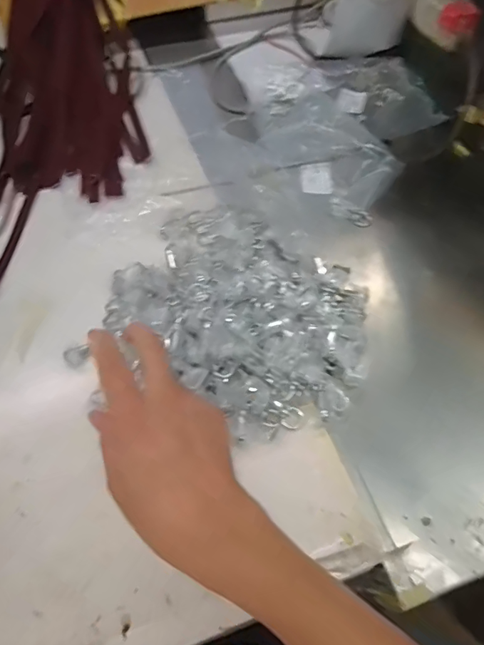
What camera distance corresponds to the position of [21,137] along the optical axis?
2.308ft

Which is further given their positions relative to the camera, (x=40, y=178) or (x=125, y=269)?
(x=40, y=178)

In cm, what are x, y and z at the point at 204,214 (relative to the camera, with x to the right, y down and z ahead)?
(-5.0, -14.5, 62.2)

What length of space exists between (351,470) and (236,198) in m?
0.370

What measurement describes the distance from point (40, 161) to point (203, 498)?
0.587 meters

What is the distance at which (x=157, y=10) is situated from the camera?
0.796 metres

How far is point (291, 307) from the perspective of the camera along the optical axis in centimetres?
51.9

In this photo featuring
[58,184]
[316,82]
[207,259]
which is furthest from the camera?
[316,82]

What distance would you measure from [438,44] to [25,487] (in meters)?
0.871

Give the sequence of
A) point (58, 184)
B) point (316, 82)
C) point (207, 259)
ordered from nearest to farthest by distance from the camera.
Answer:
point (207, 259)
point (58, 184)
point (316, 82)

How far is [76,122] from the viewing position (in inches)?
28.09

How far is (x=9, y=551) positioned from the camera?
0.426 meters

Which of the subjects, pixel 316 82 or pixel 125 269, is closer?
pixel 125 269

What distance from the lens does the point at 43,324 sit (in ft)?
1.810

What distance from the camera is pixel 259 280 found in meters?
0.506

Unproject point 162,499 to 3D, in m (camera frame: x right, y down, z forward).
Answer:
(-0.048, 0.108, 0.281)

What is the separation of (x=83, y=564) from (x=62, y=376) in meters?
0.194

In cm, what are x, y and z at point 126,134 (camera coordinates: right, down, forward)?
(-17.7, -28.9, 70.6)

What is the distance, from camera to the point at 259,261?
540 mm

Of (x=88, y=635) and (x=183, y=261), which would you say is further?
(x=183, y=261)

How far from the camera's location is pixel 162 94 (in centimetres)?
75.2

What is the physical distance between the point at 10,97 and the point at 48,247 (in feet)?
0.998

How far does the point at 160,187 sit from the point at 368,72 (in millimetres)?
412
